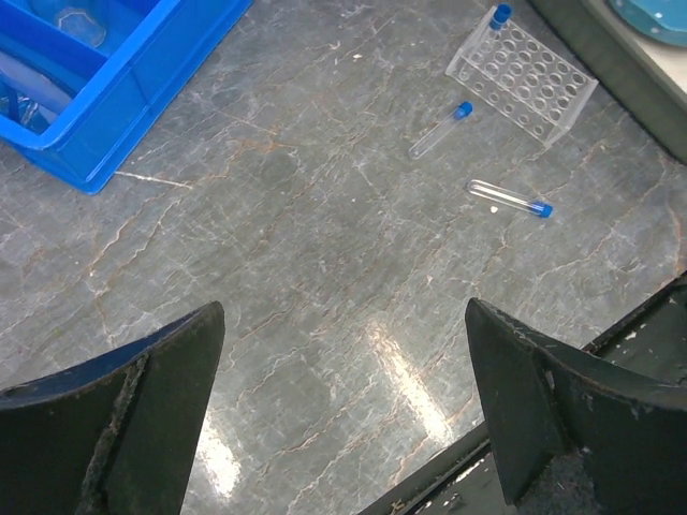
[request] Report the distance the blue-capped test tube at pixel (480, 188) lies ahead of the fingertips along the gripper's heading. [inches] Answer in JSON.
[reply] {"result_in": 9.0}
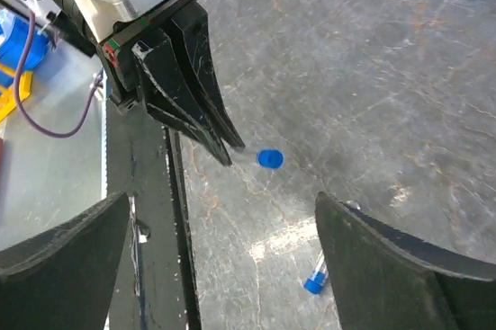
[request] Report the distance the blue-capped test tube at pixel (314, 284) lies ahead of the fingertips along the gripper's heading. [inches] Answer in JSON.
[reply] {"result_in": 1.0}
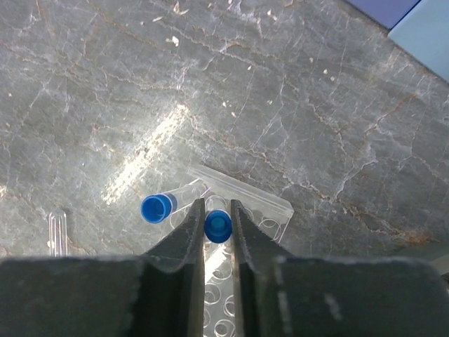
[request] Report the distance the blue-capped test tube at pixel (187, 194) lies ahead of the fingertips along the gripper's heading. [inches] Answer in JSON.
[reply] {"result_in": 1.8}
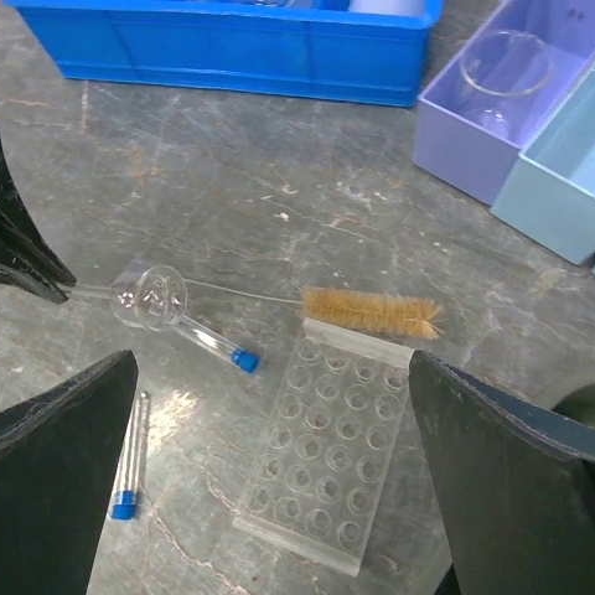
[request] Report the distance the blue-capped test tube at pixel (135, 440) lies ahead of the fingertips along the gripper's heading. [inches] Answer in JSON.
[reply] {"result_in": 2.4}
